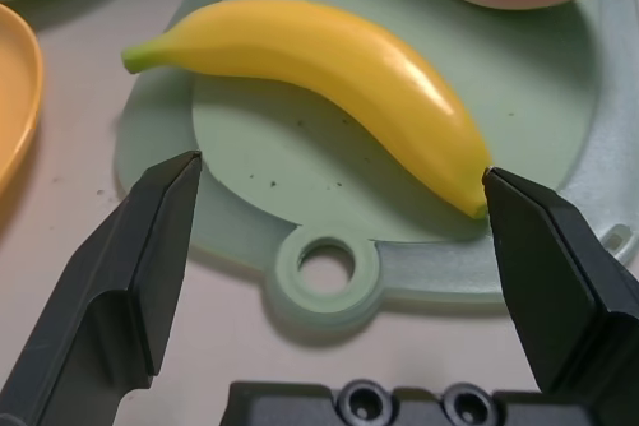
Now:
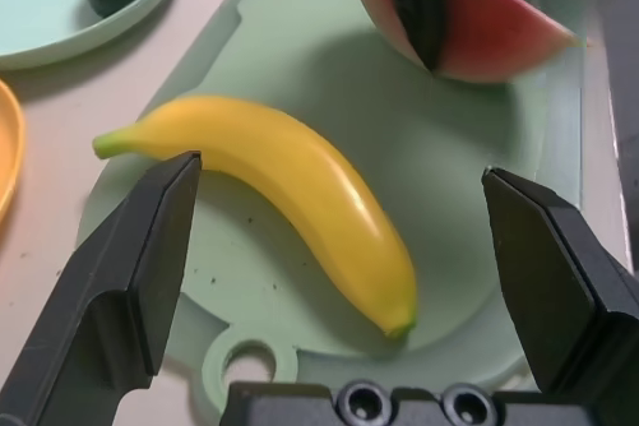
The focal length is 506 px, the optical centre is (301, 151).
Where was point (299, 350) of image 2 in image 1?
[377, 242]
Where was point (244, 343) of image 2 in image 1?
[316, 242]
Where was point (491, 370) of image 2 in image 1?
hidden
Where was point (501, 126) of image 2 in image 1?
[554, 13]
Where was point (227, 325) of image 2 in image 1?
[295, 226]
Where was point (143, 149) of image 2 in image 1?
[178, 58]
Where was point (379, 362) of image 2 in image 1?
[464, 244]
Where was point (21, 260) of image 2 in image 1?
[55, 185]
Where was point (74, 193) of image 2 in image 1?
[103, 115]
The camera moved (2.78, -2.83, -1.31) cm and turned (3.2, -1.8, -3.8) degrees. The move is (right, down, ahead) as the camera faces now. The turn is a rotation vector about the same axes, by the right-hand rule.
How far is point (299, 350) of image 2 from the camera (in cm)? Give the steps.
Match in image 1: (377, 242)
Lens distortion: small
Corrected for the turn = (377, 242) rotated by (-3.2, 1.8, 3.8) degrees = (387, 278)
Shift in x = 387 - 299 = 88 px
Pixels from centre = 387 - 301 = 86 px
Depth = (focal length * move right - pixels from centre * move ahead) / shift = (506 * 2.78 - 86 * (-1.31)) / 88 = (1406.68 - (-112.66)) / 88 = 1519.34 / 88 = 17.3 cm
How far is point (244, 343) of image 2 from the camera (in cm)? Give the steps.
Match in image 1: (316, 242)
Lens distortion: small
Corrected for the turn = (316, 242) rotated by (-3.2, 1.8, 3.8) degrees = (325, 273)
Shift in x = 325 - 244 = 81 px
Pixels from centre = 325 - 301 = 24 px
Depth = (focal length * move right - pixels from centre * move ahead) / shift = (506 * 2.78 - 24 * (-1.31)) / 81 = (1406.68 - (-31.44)) / 81 = 1438.12 / 81 = 17.8 cm
